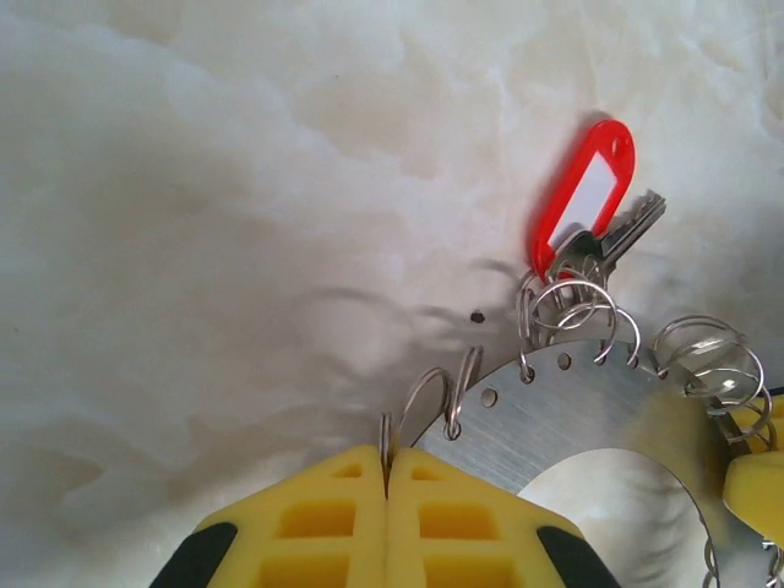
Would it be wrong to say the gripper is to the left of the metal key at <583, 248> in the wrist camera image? No.
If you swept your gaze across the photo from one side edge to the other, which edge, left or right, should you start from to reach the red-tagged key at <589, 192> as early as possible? Right.
